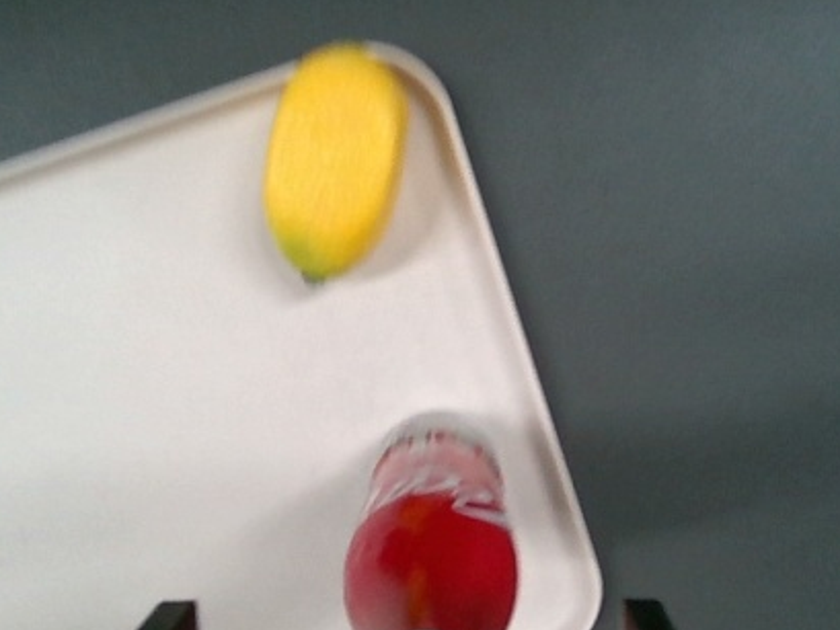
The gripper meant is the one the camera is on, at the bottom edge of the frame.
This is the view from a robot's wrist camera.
how far is the bottle located at (432,618) off the gripper centerline, left or right?

right by 5 millimetres

Given the gripper's current pointing direction, how far ahead of the fingertips is the bottle located at (432,618)?

48 millimetres

